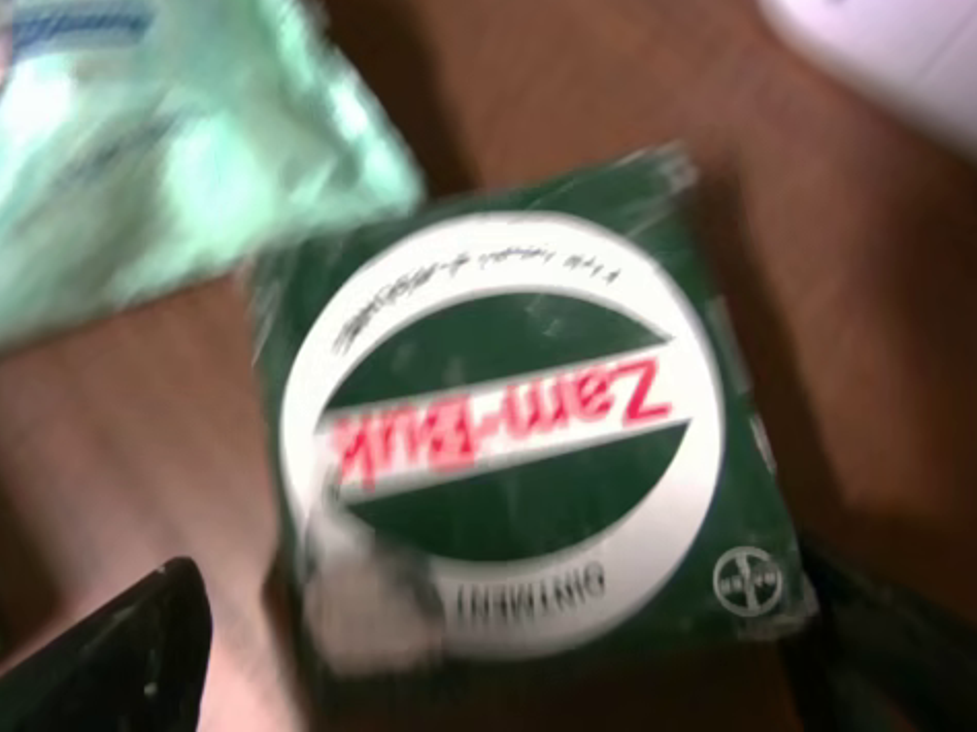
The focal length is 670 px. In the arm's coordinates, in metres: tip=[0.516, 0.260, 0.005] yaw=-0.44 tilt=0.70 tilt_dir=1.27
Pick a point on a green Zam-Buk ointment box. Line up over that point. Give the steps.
Green Zam-Buk ointment box: at (524, 403)
Spot straight below the gripper: (466, 603)
Gap right in the image ≈ 0.010 m
Gap up in the image ≈ 0.027 m
Image right, in the arm's axes = (cos(yaw), sin(yaw)) = (cos(-0.44), sin(-0.44)) = (0.905, -0.426)
Image up, in the arm's axes = (-sin(yaw), cos(yaw)) = (0.426, 0.905)
Move = gap right * image right + gap up * image up = 0.010 * (0.905, -0.426) + 0.027 * (0.426, 0.905) = (0.021, 0.020) m
Target = tip + move = (0.516, 0.260) + (0.021, 0.020) = (0.537, 0.280) m
Length of the move = sqrt(0.021^2 + 0.020^2) = 0.029 m
Already lined up (within 0.02 m)? 0.029 >= 0.02, so no
